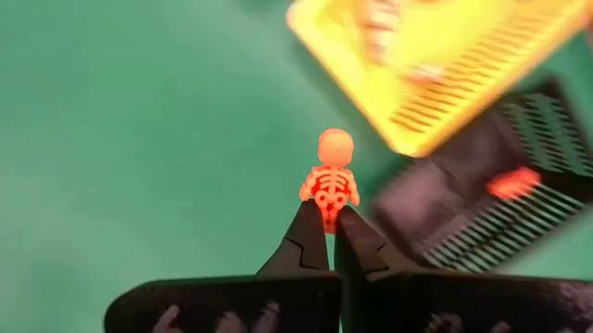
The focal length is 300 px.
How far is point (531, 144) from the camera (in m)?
0.243
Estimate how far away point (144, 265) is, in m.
0.267
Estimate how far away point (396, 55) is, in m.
0.228
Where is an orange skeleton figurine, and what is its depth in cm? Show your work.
Location: (330, 184)
Opposite edges: (311, 173), (357, 189)
Span in pixels = √((357 − 311)² + (189 − 173)²) = 49 px
Real span ≈ 1.7 cm
Distance from the camera = focal length × real span ÷ span in pixels = 300 × 1.7 ÷ 49 = 10.4 cm
